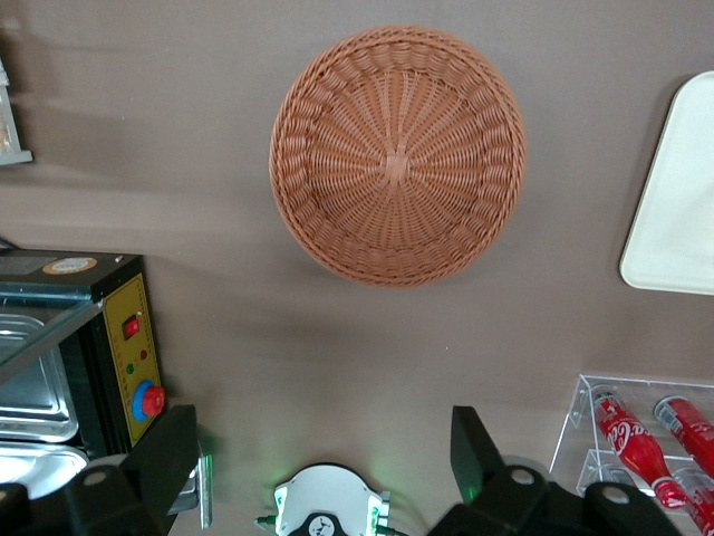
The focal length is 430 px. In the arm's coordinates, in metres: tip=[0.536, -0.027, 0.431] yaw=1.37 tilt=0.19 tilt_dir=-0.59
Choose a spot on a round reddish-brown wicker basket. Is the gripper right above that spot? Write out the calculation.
Round reddish-brown wicker basket: at (397, 144)
Where the gripper would land: (372, 203)
Offset right in the image ≈ 0.032 m
Offset up in the image ≈ 0.073 m
Image right, in the arm's axes = (cos(yaw), sin(yaw)) = (cos(1.37), sin(1.37)) = (0.199, 0.980)
Image up, in the arm's axes = (-sin(yaw), cos(yaw)) = (-0.980, 0.199)
Move = offset right × image right + offset up × image up = 0.032 × (0.199, 0.980) + 0.073 × (-0.980, 0.199) = (-0.065, 0.046) m
Target = tip + move = (0.536, -0.027) + (-0.065, 0.046) = (0.471, 0.019) m
Distance to move = √((-0.065)² + 0.046²) = 0.080 m
Lined up (within 0.02 m)? 0.080 ≥ 0.02, so no
